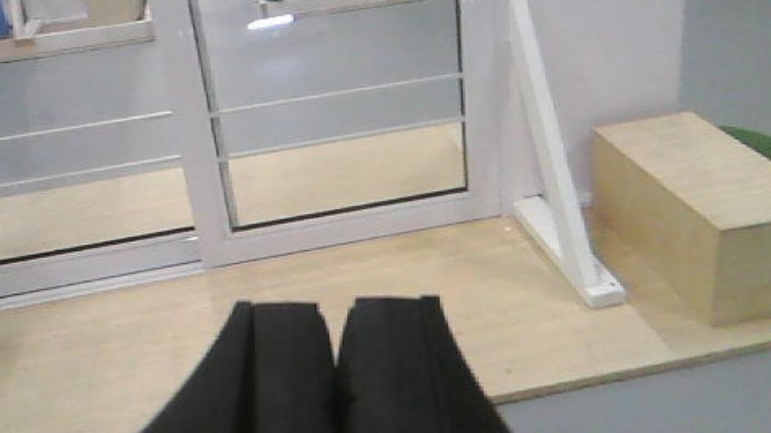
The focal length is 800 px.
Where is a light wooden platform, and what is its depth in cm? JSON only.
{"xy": [159, 349], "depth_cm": 161.1}
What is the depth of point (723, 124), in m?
2.308
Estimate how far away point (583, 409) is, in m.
1.330
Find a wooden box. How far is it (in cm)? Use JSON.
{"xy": [716, 213], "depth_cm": 144.1}
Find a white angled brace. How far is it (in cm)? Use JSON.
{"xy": [554, 169], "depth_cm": 166.3}
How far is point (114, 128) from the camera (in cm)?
176.5
